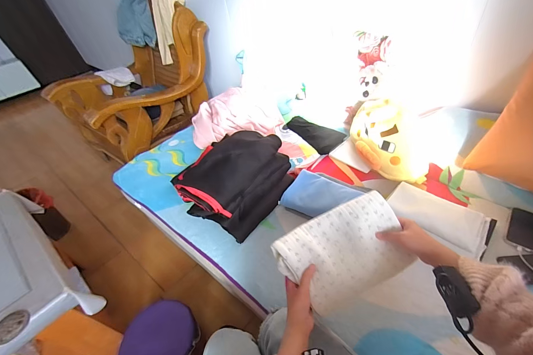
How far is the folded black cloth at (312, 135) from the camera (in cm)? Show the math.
Opposite edges: (286, 123), (341, 143)
Physical size ~ 24.7 cm
Size in the image = sqrt((341 - 286)**2 + (143 - 123)**2) = 59 px
Focal length ~ 250 px
Depth = focal length * physical size / size in the image = 250 * 24.7 / 59 = 104.7 cm
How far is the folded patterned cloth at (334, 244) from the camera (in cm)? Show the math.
Opposite edges: (286, 278), (397, 218)
Physical size ~ 26.2 cm
Size in the image = sqrt((397 - 286)**2 + (278 - 218)**2) = 126 px
Depth = focal length * physical size / size in the image = 250 * 26.2 / 126 = 52.0 cm
